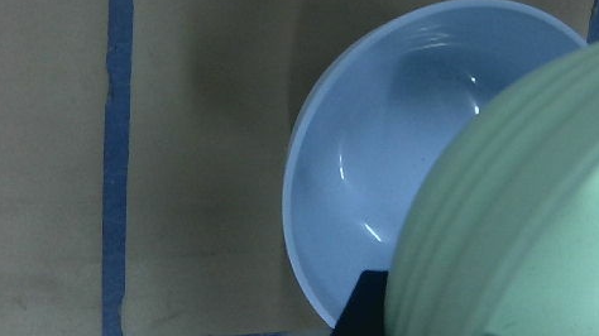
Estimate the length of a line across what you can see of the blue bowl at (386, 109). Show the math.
Physical size: about 12.6 cm
Opposite edges: (287, 248), (506, 0)
Size in the image = sqrt((506 - 287)^2 + (248 - 0)^2) = 331 px
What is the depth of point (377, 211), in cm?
29.0
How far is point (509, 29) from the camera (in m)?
0.25
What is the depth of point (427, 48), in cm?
26.9
